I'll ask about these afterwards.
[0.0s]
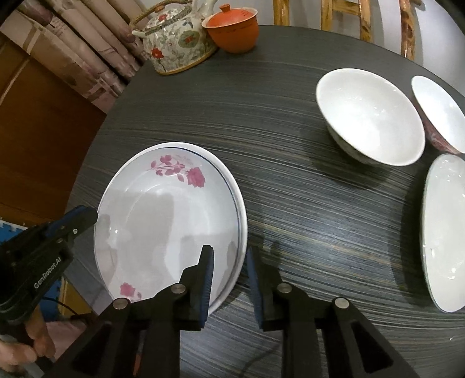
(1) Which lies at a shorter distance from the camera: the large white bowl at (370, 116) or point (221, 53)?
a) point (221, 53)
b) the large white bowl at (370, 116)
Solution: b)
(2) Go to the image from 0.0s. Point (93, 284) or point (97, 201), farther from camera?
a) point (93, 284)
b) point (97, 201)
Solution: b)
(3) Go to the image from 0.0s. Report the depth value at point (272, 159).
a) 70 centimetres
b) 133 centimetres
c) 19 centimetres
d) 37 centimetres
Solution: c)
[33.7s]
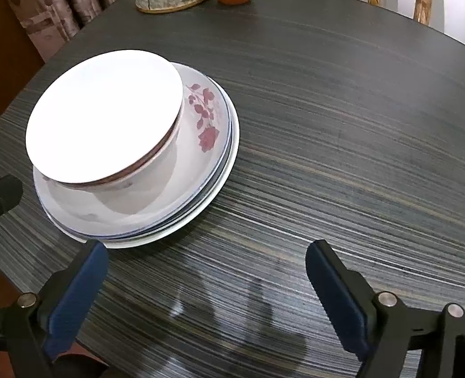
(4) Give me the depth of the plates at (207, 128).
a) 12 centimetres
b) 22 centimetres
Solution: b)
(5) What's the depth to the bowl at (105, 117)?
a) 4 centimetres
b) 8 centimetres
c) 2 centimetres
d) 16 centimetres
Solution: d)
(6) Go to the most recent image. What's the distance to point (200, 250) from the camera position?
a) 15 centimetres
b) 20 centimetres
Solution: b)
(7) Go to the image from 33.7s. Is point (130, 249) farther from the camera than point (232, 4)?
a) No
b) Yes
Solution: a)
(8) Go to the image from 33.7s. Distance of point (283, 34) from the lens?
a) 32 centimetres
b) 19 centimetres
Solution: a)
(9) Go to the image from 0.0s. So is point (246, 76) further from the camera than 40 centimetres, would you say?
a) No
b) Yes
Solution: a)
